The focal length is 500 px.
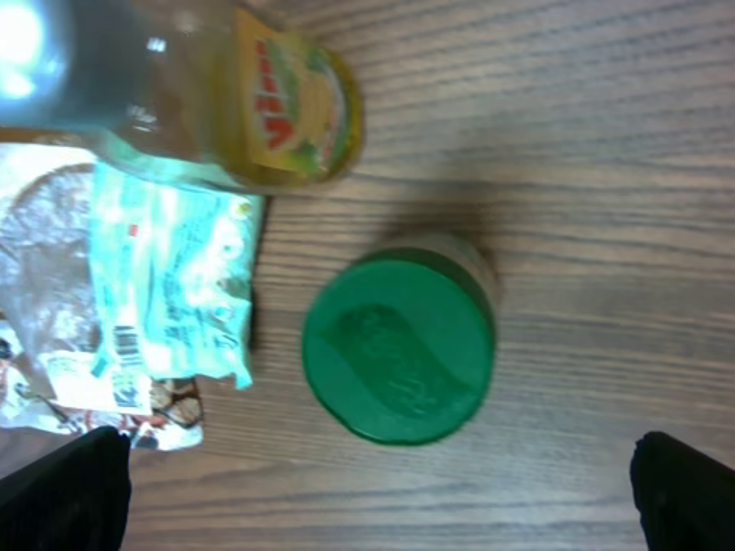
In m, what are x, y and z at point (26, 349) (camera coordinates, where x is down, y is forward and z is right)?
(0.037, 0.255, -0.169)

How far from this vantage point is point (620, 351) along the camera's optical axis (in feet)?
0.734

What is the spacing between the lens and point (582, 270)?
0.221 meters

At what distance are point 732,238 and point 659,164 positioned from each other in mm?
45

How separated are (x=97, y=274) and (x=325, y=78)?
0.134 meters

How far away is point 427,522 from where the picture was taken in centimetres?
26.7

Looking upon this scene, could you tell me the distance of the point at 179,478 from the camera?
306 mm

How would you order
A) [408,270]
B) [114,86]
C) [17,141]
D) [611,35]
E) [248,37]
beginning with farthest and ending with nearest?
1. [17,141]
2. [611,35]
3. [408,270]
4. [248,37]
5. [114,86]

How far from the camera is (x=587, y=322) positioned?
22.5 cm

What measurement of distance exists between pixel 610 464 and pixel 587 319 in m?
0.075

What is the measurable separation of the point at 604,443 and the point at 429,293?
0.473 feet

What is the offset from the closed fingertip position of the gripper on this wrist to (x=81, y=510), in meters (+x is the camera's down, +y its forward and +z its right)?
(0.004, -0.012, -0.051)

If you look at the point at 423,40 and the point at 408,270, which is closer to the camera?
the point at 408,270

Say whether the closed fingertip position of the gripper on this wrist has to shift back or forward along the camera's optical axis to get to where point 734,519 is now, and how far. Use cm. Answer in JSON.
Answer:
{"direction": "back", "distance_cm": 3.0}

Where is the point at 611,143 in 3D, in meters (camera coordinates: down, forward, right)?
(-0.057, 0.208, 0.106)

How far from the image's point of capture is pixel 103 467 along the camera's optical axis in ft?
0.290

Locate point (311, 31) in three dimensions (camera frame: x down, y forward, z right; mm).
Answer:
(-114, 233, -26)

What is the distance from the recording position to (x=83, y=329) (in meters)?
0.250

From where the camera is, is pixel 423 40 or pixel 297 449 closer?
pixel 423 40

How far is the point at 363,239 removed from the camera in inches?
9.68

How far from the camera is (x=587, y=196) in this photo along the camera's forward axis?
0.704ft

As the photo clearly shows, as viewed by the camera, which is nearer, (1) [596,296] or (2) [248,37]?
(2) [248,37]

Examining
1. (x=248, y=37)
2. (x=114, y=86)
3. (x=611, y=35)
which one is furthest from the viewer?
(x=611, y=35)

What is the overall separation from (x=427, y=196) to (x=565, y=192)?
0.062 metres

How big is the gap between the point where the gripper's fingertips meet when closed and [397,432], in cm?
7.5

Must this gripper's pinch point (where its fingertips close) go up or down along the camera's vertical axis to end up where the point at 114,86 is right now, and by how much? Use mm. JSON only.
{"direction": "up", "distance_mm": 71}

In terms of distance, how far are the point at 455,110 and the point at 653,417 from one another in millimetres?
170
